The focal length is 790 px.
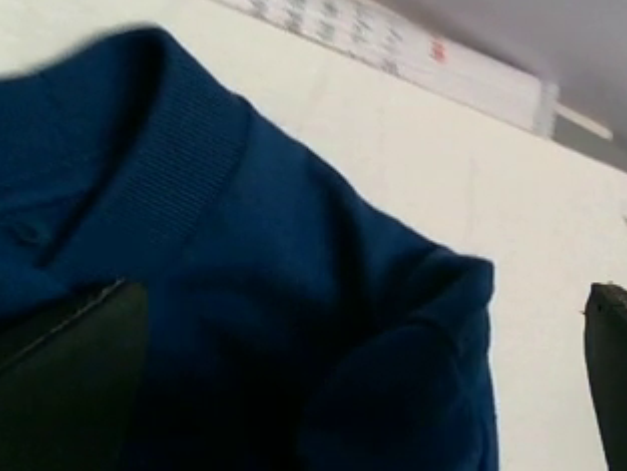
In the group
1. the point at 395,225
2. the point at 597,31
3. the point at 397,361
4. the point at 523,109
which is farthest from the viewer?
the point at 523,109

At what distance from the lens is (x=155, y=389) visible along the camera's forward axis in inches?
6.17

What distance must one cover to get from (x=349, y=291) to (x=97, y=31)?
0.081m

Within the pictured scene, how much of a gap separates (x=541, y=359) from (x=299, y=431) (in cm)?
14.8

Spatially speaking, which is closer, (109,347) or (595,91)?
(109,347)

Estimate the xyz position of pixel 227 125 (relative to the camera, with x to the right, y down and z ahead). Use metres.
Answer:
(-0.018, -0.023, 0.167)

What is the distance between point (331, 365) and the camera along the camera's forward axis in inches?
7.21

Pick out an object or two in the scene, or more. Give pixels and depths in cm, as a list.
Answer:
- collar (175, 153): 15.8 cm

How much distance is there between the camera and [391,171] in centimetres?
22.4

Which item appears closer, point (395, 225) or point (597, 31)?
point (395, 225)

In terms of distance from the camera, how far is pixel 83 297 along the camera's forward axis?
13.6cm

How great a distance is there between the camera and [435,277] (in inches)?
8.05

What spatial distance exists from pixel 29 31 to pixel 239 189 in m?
0.050

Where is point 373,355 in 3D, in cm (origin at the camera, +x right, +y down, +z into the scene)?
(1.3, 2.6, 17.1)

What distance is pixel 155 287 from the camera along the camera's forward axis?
0.159m

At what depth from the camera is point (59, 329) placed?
0.119 meters

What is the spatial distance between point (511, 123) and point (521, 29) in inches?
1.51

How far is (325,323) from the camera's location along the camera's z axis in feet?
0.605
